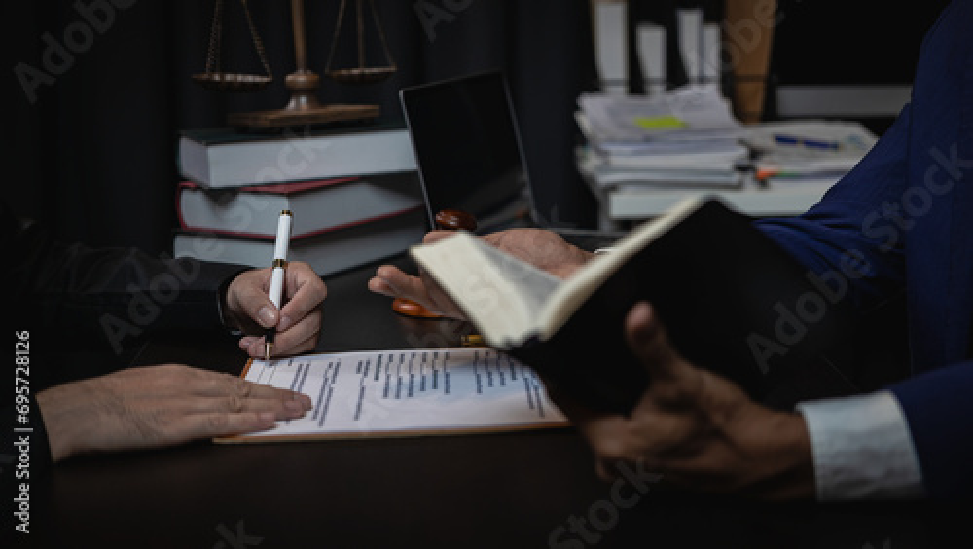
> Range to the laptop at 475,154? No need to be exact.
54 inches
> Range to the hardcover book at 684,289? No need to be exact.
30 inches
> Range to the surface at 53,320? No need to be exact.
44 inches
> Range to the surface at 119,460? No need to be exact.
32 inches
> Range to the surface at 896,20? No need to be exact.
68 inches
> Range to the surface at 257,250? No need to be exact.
47 inches
